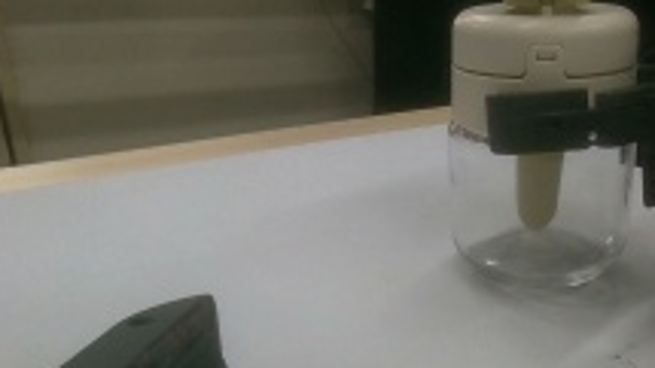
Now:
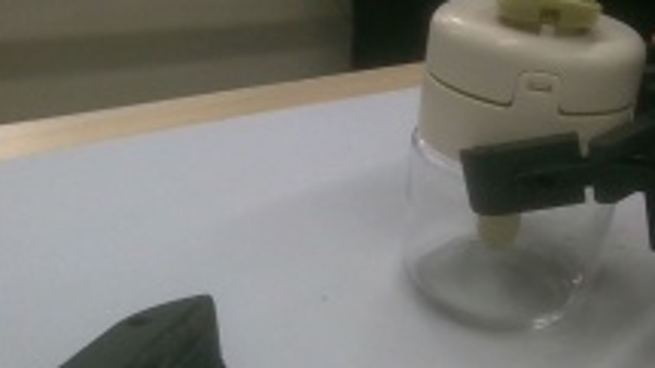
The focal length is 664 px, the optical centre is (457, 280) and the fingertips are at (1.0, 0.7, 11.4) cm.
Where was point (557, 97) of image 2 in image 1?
[562, 64]
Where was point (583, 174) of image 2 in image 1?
[587, 119]
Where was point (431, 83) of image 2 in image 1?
[457, 75]
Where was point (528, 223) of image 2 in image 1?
[563, 206]
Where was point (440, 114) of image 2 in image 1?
[468, 96]
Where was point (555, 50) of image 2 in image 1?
[556, 25]
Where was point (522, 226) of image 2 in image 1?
[558, 209]
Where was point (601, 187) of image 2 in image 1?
[603, 131]
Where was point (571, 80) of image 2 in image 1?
[572, 48]
